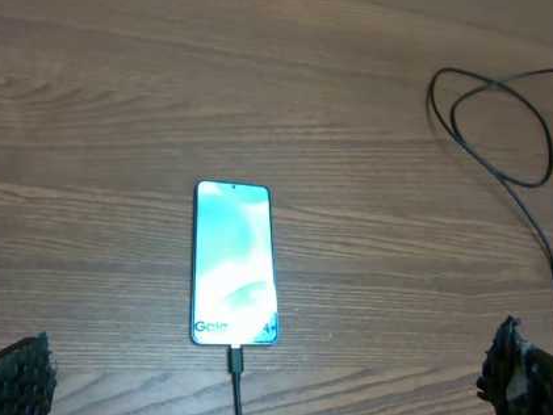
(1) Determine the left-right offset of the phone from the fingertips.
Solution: left 0.8 inches
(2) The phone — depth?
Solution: 15.5 inches
